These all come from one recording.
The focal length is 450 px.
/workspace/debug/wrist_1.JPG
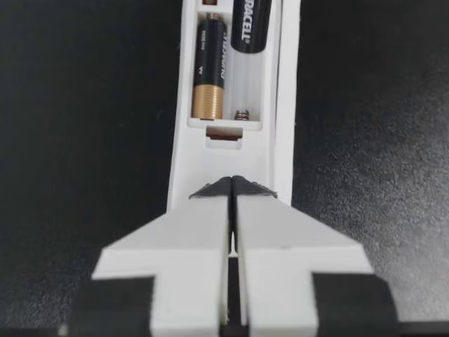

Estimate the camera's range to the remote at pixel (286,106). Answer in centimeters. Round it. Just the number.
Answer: 21
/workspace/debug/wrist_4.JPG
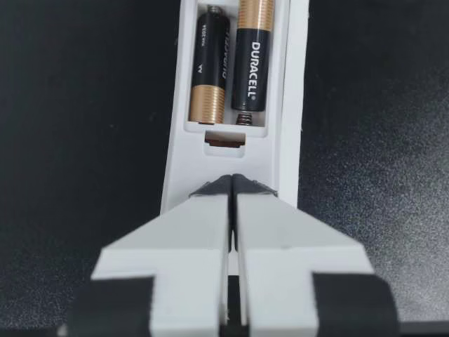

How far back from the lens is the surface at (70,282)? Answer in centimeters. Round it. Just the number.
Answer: 19
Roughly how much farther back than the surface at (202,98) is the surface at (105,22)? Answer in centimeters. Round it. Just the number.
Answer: 5
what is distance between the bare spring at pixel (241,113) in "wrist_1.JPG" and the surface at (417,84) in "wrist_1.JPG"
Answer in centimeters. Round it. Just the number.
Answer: 10
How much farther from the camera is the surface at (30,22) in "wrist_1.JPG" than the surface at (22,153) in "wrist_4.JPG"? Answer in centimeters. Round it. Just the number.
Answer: 3
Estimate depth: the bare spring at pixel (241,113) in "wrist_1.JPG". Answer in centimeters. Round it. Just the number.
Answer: 19
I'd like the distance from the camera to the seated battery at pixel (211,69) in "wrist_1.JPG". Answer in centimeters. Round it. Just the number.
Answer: 19
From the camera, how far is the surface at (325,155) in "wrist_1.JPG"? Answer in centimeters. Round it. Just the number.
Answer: 22
